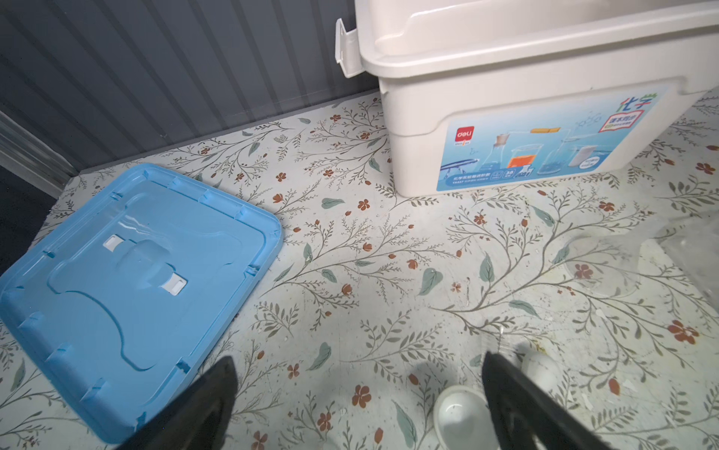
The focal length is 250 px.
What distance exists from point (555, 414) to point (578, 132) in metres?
0.287

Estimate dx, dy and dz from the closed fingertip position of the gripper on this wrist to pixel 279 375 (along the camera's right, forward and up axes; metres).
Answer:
(-0.076, 0.147, -0.083)

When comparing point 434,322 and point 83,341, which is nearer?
point 434,322

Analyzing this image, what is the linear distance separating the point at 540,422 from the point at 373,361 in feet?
0.613

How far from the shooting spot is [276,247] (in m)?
0.300

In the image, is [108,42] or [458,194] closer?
[458,194]

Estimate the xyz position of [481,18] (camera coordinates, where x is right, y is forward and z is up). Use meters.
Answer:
(0.146, 0.305, 0.233)

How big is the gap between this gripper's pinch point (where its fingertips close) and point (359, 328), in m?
0.166

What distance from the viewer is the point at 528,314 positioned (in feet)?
0.783

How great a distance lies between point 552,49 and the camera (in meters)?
0.177

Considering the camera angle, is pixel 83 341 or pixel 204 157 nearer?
pixel 83 341

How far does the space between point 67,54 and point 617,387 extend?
75.3cm

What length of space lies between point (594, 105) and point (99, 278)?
0.580 meters

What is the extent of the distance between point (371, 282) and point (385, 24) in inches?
10.51

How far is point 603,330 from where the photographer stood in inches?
8.77

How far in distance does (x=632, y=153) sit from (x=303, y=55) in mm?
476

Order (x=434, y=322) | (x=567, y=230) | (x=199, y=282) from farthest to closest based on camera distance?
(x=199, y=282) > (x=567, y=230) > (x=434, y=322)

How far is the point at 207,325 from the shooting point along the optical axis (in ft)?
0.888

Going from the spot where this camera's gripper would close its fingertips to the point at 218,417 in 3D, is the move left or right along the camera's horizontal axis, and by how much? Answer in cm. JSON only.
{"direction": "left", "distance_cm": 4.6}

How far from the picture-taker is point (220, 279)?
0.299 metres

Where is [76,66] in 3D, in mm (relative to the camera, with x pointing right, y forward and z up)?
(-436, 387, 227)

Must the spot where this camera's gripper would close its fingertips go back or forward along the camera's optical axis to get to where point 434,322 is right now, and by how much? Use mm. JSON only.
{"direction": "forward", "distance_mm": 152}

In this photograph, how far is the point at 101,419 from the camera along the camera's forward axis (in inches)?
9.21

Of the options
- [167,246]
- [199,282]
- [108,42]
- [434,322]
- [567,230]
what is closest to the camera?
[434,322]

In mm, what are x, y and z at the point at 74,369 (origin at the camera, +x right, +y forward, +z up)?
(-302, 267, -142)

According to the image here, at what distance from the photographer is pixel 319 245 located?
1.025 feet

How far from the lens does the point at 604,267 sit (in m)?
0.251
